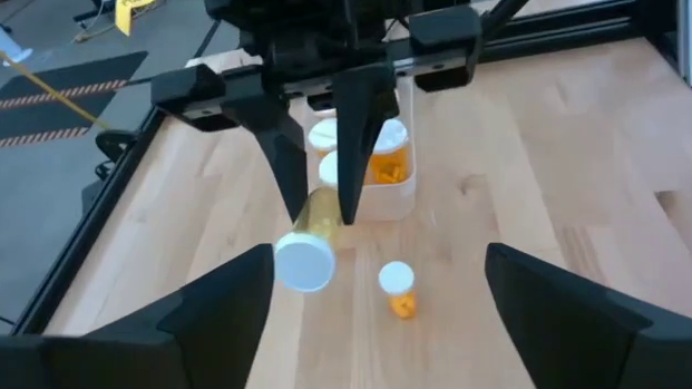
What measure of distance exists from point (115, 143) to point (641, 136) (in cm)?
69.1

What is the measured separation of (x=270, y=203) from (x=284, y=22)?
0.271 m

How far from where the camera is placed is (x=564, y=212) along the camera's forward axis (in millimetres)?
333

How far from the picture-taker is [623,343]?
0.059m

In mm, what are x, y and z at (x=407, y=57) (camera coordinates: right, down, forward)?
(33, -73, 192)

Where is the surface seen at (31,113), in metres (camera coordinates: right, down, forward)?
(-2.419, -0.626, 2.781)

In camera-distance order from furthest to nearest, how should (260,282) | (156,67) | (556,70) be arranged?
(156,67) → (556,70) → (260,282)

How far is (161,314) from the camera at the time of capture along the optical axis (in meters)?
0.065

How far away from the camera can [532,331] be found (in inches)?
3.31

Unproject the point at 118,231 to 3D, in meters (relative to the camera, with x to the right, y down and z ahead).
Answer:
(-0.293, 0.048, 0.464)

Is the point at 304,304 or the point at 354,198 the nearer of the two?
the point at 354,198

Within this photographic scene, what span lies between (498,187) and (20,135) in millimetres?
3362

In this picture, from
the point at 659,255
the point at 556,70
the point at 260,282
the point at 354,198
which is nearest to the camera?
the point at 260,282

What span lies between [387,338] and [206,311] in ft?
0.857

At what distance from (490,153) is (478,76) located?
144 mm

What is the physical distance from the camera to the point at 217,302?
0.236ft

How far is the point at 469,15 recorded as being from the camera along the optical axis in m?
0.168

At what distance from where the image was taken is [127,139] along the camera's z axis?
0.555 metres

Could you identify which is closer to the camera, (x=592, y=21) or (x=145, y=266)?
(x=145, y=266)

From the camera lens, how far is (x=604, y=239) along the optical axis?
0.308 m

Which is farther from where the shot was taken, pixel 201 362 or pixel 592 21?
pixel 592 21

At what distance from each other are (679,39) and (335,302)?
0.475m

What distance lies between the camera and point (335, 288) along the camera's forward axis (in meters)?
0.342
